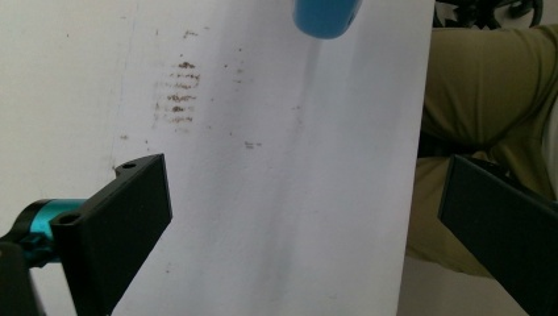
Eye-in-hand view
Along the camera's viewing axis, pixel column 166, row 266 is 0.27m out.
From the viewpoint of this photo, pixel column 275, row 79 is 0.28m away.
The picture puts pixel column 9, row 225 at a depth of 0.28m.
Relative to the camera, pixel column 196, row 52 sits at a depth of 0.29m.
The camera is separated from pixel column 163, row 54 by 0.29m.
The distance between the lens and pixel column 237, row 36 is 0.29m.
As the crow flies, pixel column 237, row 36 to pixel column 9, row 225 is 0.29m.
